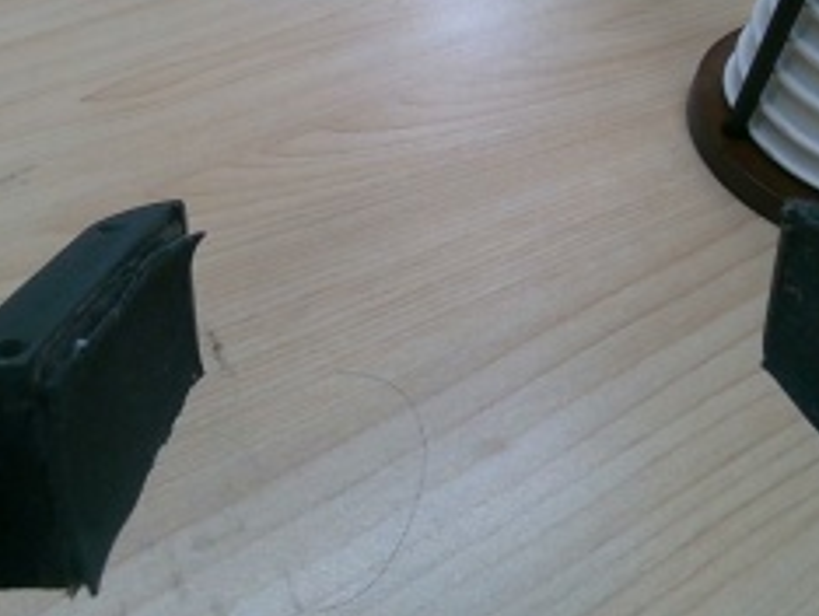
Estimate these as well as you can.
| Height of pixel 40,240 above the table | 0.000 m |
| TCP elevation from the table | 0.098 m |
